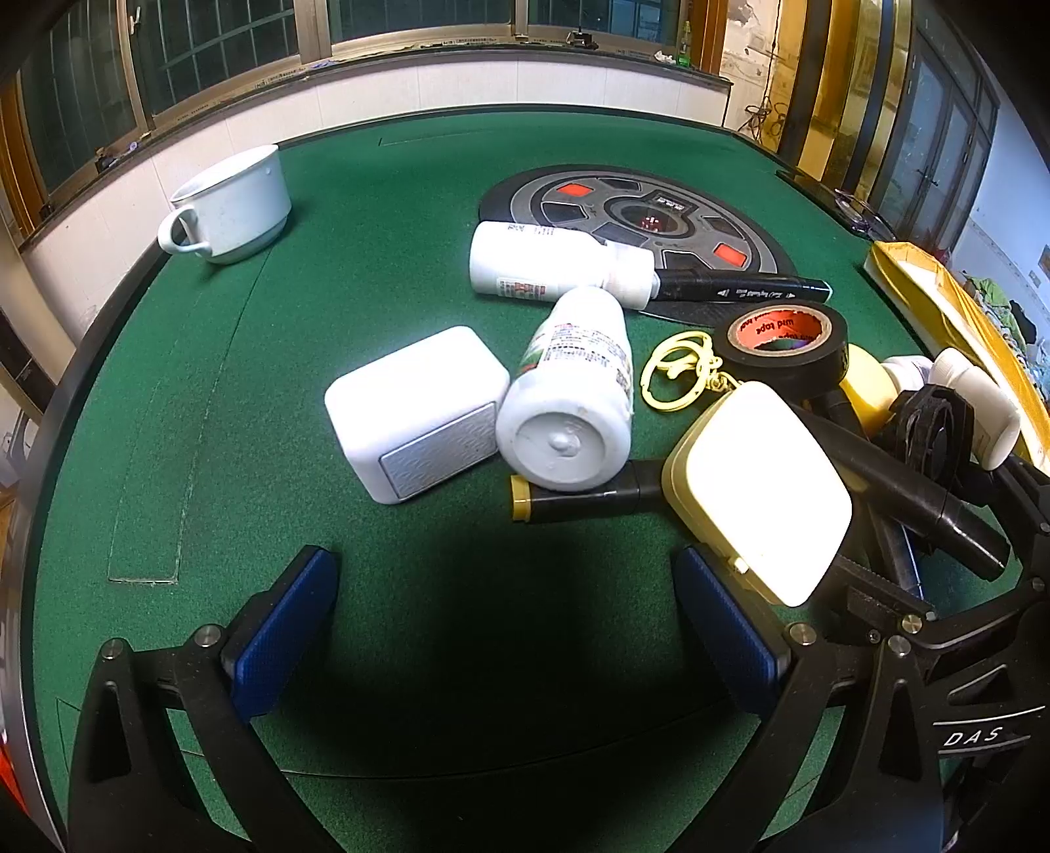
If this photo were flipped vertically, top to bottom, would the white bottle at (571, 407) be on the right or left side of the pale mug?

right

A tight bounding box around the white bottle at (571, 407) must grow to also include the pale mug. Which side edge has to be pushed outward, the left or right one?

left

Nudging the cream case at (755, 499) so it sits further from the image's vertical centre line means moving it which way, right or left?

right

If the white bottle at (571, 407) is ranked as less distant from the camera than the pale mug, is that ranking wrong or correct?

correct

